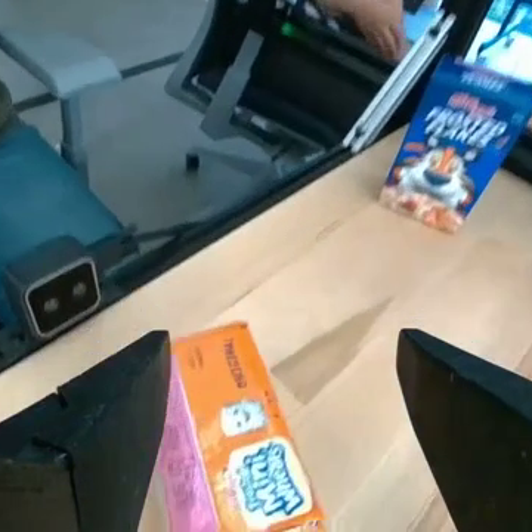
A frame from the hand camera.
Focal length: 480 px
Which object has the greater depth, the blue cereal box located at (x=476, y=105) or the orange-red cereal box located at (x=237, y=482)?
The blue cereal box is the farther one.
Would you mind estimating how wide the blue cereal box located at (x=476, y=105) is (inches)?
About 2.9 inches, judging by the image.
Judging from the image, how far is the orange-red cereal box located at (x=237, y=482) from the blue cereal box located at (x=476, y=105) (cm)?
31.6 centimeters
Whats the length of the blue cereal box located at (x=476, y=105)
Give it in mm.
It's about 127 millimeters long.
